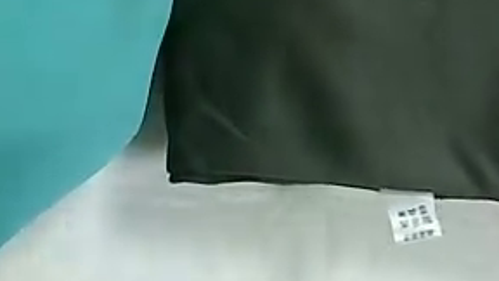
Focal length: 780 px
1. Suppose the robot wants the black shirt at pixel 413,14 to leave its view as fast as possible. Should it rotate the camera right or left?
Left.
2. If x were measured leftward from the right edge, which of the black shirt at pixel 413,14 and the image centre would have the higher x, the object or the centre?
The centre.
